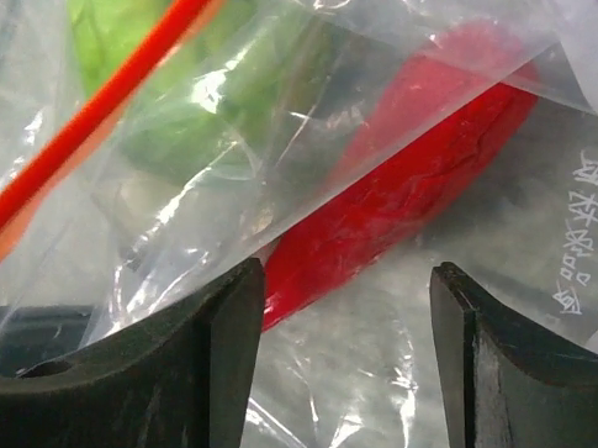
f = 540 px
**What is the distance between the camera and the red chili pepper (meters)? Format: JSON**
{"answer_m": 0.145}

**How far is the red chili pepper laterally from where the fingertips are (meters)? Format: JSON Use signs: + is right.**
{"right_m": 0.010}

